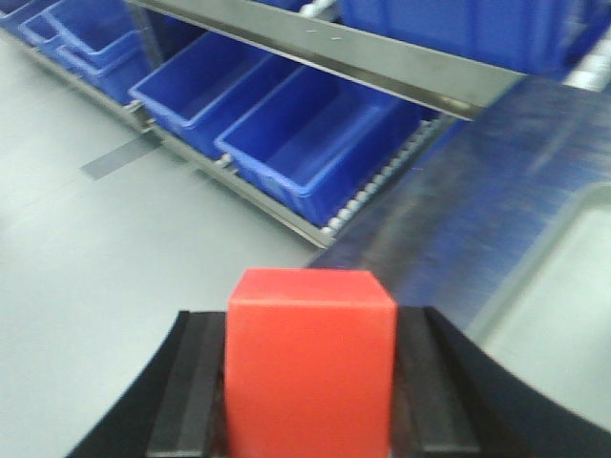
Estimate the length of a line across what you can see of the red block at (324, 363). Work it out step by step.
Real size ≈ 3.5 cm
Endpoints: (224, 362), (394, 365)
Size in the image = √((394 - 224)² + (365 - 362)²) = 170 px
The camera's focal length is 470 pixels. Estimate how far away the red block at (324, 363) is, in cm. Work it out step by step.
Depth = focal length × real size / size in the image = 470 × 3.5 / 170 = 9.7 cm
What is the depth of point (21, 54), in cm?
269.5
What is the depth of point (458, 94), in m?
0.640
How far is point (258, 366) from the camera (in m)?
0.096
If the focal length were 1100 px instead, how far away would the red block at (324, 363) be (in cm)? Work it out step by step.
Depth = focal length × real size / size in the image = 1100 × 3.5 / 170 = 22.6 cm
